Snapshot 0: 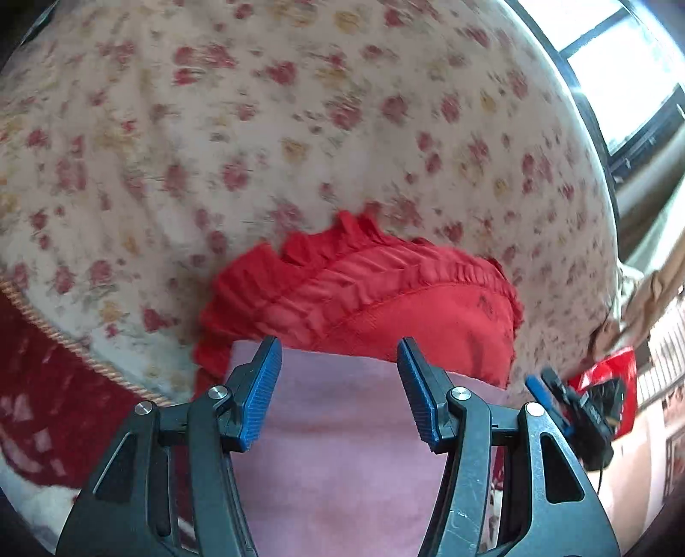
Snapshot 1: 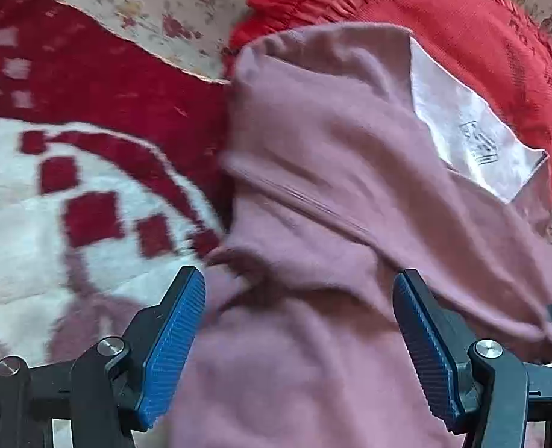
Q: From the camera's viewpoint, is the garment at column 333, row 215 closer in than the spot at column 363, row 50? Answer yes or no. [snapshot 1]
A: yes
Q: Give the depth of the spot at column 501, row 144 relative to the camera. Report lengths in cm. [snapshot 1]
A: about 27 cm
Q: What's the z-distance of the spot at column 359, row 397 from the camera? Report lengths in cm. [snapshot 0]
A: about 17 cm
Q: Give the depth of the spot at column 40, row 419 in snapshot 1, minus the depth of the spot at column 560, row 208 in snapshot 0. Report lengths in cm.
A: -21 cm
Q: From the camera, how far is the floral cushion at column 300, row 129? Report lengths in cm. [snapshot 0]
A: about 20 cm
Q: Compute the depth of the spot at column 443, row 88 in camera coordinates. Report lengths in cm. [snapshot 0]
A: about 19 cm
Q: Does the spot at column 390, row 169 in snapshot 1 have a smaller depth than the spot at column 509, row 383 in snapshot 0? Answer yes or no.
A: yes
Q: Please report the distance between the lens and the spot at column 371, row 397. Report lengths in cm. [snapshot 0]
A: about 18 cm
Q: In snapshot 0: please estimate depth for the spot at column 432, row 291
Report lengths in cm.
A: about 20 cm
